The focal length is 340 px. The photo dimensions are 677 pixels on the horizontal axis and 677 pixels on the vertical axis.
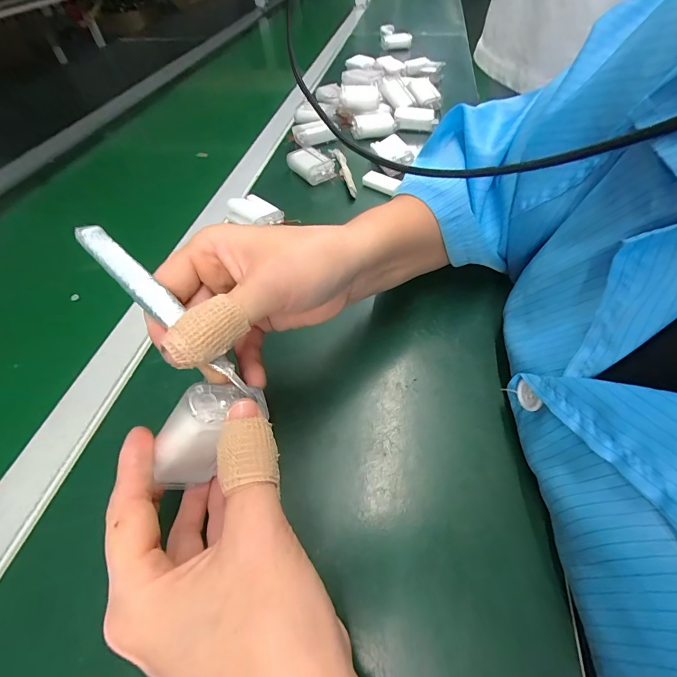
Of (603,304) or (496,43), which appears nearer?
(603,304)

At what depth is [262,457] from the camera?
0.14m

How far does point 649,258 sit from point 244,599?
22.2cm

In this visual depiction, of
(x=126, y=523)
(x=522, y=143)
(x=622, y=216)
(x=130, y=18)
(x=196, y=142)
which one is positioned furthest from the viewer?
(x=130, y=18)

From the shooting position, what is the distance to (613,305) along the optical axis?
17.6 cm

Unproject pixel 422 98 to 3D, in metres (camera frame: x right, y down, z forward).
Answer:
(0.139, -0.396, 0.567)

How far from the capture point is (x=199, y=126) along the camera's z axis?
0.78 metres

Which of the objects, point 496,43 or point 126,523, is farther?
point 496,43

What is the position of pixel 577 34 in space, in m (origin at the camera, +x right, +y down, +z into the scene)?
(0.276, -0.351, 0.396)

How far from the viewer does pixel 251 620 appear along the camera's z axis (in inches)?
4.26

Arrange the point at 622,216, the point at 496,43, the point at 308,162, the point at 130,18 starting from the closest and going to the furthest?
the point at 622,216
the point at 308,162
the point at 496,43
the point at 130,18

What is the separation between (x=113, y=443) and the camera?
244mm

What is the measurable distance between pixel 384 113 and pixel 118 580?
0.62 m

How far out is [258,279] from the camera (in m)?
0.16

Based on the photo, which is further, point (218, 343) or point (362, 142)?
point (362, 142)

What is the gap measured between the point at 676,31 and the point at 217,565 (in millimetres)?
308

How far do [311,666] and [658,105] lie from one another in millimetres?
267

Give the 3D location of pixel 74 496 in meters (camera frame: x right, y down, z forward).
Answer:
(-0.168, 0.100, 0.218)

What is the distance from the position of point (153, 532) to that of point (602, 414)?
19.9 cm

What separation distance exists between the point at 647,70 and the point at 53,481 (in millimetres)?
408

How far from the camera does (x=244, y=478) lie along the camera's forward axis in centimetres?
12.9

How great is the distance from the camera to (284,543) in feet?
0.40

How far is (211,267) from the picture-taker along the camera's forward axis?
17.5 centimetres
